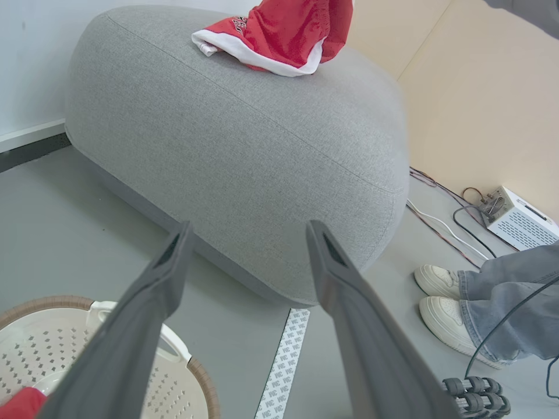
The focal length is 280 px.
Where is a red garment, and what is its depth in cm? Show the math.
Pixel: (288, 38)
Edge pixels: (192, 38), (346, 38)
Size in the image = 346 - 192 = 154 px
Real size ≈ 23.1 cm
Depth = focal length * real size / size in the image = 280 * 23.1 / 154 = 42.0 cm
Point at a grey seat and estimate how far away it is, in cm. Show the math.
Pixel: (236, 149)
Edge pixels: (91, 22), (393, 233)
Size in the image = sqrt((393 - 91)^2 + (233 - 22)^2) = 368 px
Real size ≈ 54.5 cm
Depth = focal length * real size / size in the image = 280 * 54.5 / 368 = 41.5 cm
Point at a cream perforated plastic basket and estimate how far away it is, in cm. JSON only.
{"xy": [19, 355], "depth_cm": 28.7}
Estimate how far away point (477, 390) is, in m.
0.352
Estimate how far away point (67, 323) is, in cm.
30.4
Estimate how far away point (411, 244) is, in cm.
92.5
